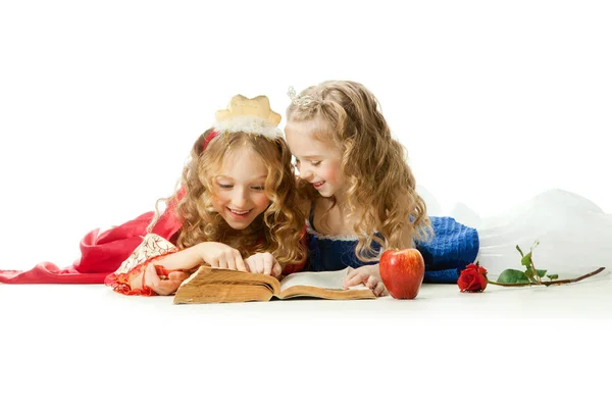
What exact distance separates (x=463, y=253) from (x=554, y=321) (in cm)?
150

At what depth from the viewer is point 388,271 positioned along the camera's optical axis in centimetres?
337

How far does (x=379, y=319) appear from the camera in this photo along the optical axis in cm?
291

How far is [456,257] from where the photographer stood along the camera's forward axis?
436 centimetres

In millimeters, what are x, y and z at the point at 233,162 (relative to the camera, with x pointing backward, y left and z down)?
(-3729, 300, -170)

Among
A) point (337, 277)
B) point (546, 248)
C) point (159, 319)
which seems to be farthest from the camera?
point (546, 248)

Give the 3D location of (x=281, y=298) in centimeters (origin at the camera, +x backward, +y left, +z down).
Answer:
(-335, 9, 35)

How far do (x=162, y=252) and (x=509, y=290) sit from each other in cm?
146

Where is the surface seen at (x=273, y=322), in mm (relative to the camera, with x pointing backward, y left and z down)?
(-2879, 102, 378)

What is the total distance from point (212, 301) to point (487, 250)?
168cm

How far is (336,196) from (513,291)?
86cm

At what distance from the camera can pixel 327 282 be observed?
3.56 metres

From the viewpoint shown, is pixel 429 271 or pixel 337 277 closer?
pixel 337 277

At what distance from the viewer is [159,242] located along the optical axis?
3838 millimetres

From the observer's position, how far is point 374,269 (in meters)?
3.69

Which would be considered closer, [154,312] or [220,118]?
[154,312]

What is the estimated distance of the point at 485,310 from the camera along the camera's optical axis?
3.13 meters

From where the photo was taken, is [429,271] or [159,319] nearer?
[159,319]

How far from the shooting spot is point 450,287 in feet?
13.5

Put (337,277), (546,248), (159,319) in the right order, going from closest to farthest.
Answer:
(159,319) < (337,277) < (546,248)

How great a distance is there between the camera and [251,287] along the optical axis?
133 inches

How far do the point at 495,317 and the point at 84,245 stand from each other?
95.8 inches

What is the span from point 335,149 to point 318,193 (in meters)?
0.40
